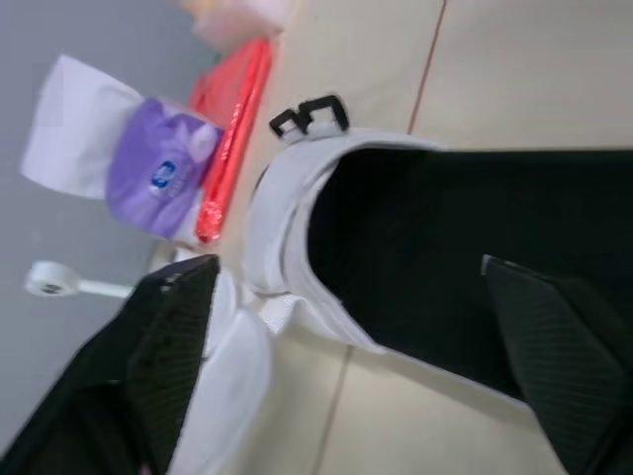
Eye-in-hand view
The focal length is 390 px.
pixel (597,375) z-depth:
0.062m
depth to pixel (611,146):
0.131m
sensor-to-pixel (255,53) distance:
0.370m
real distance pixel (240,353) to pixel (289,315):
0.025m
